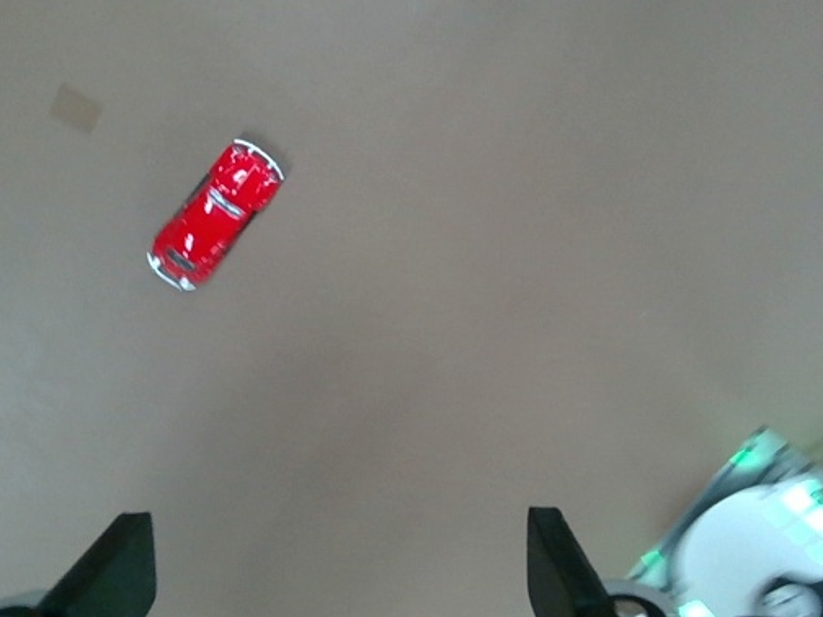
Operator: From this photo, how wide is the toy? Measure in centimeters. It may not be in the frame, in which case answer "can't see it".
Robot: 4.2 centimetres.
